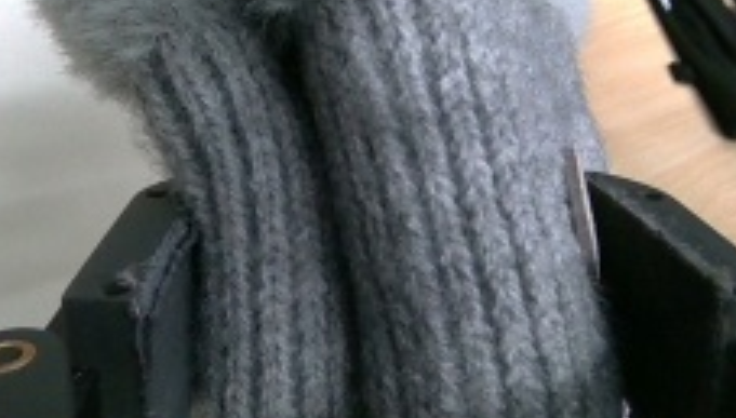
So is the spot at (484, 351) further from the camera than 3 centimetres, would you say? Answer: yes
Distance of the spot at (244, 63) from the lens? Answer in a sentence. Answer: In camera coordinates, the spot at (244, 63) has a depth of 8.4 centimetres.
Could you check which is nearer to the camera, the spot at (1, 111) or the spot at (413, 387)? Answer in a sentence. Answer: Between the spot at (413, 387) and the spot at (1, 111), the nearer to the camera turns out to be the spot at (413, 387).
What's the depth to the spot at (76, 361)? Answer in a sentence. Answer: The camera depth at the spot at (76, 361) is 7.1 centimetres.
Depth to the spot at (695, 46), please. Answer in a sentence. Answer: The distance from the camera to the spot at (695, 46) is 44.7 centimetres.
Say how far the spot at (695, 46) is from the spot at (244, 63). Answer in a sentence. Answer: A string stretched from the spot at (695, 46) to the spot at (244, 63) would measure 43.3 centimetres.
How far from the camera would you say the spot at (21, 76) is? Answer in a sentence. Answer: The spot at (21, 76) appears at a camera distance of 20.8 centimetres.
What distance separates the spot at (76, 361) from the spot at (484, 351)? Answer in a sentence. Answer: A straight line from the spot at (76, 361) to the spot at (484, 351) would be 4.2 centimetres long.
